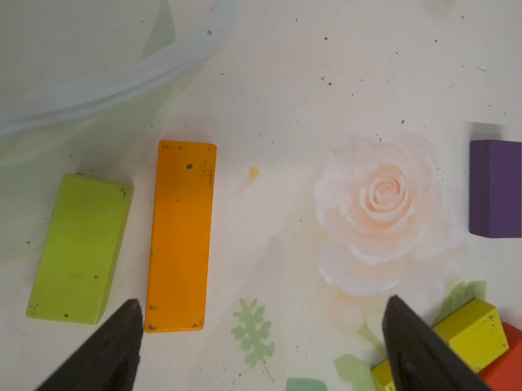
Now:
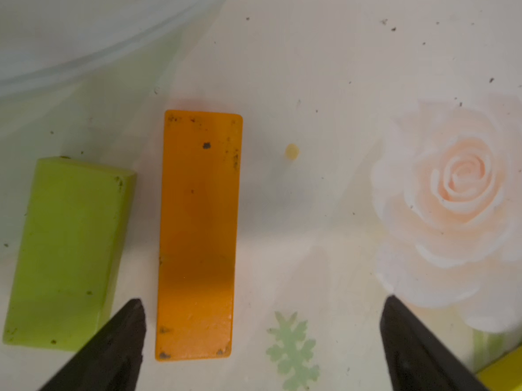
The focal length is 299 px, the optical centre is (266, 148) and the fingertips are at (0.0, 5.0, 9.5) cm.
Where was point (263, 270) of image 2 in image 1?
[231, 264]
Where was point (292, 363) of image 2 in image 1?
[252, 341]
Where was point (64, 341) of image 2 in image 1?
[74, 315]
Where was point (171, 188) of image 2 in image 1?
[163, 196]
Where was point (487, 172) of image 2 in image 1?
[402, 190]
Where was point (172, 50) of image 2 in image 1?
[165, 96]
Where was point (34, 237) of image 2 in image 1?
[57, 232]
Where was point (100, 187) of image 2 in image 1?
[108, 197]
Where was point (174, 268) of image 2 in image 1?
[162, 258]
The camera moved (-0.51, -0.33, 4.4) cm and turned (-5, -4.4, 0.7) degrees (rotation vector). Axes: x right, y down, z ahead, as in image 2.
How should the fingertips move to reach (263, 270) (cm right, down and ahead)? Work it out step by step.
Same point in image 1: (231, 264)
Lens distortion: small
Without the rotation = (231, 264) rotated by (5, 4.4, -0.7) degrees = (256, 235)
Shift in y = 235 - 270 = -35 px
Pixels from centre = 235 - 148 = 87 px
Depth = (focal length × move down - pixels from centre × move ahead) / shift = (299 × (-0.33) - 87 × 4.4) / (-35) = (-98.67 - 382.8) / (-35) = -481.47 / (-35) = 13.8 cm
Right of the camera ≈ -0.2 cm
Down from the camera ≈ 5.3 cm
From the fingertips = (right, down, depth) - fingertips = (-0.2, 5.3, 13.8) - (0.0, 5.0, 9.5) = (-0.2, 0.3, 4.3) cm
Would closing now pinch that exact spot? no
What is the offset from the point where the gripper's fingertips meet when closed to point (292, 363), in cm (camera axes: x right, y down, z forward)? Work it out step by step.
Same point in image 1: (252, 341)
Lens distortion: small
Without the rotation = (252, 341) rotated by (5, 4.4, -0.7) degrees = (277, 306)
Shift in y = 306 - 363 = -57 px
Pixels from centre = 306 - 148 = 158 px
Depth = (focal length × move down - pixels from centre × move ahead) / shift = (299 × (-0.33) - 158 × 4.4) / (-57) = (-98.67 - 695.2) / (-57) = -793.87 / (-57) = 13.9 cm
Right of the camera ≈ 1.2 cm
Down from the camera ≈ 9.4 cm
From the fingertips = (right, down, depth) - fingertips = (1.2, 9.4, 13.9) - (0.0, 5.0, 9.5) = (1.2, 4.4, 4.4) cm
Would closing now pinch that exact spot? no
